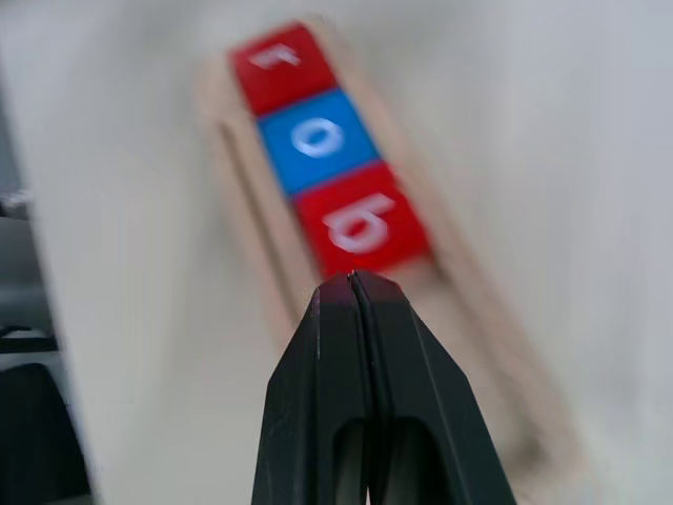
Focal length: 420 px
Q1. what is distance of point (325, 284) to the camera
Use mm.
A1. about 84 mm

Q2. quick q: point (329, 215) under 200 mm from the cam? True or false?
A2. true

Q3. How far does the camera sit from point (544, 288)? Use mm.
A3. about 121 mm

